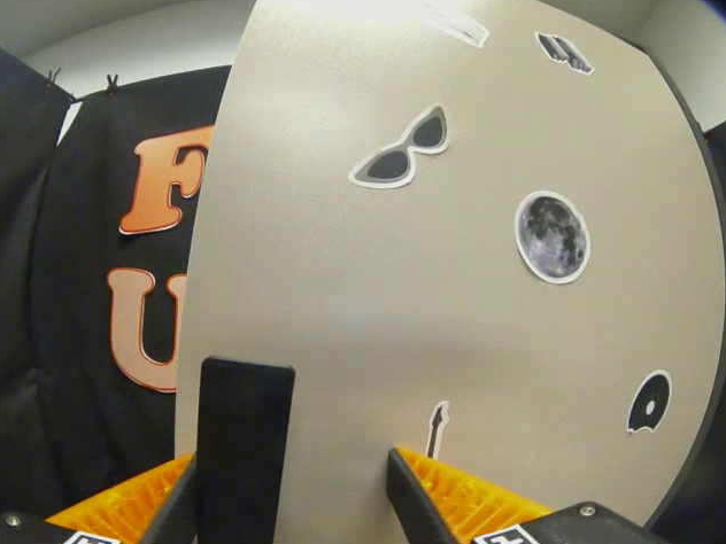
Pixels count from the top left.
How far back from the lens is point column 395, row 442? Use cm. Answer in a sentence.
I'd say 14cm.

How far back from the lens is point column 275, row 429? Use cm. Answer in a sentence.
I'd say 12cm.

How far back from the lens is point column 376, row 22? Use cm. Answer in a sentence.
I'd say 18cm.

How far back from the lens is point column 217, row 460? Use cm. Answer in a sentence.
I'd say 11cm.

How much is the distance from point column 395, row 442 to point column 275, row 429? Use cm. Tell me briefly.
Somewhere around 6cm.

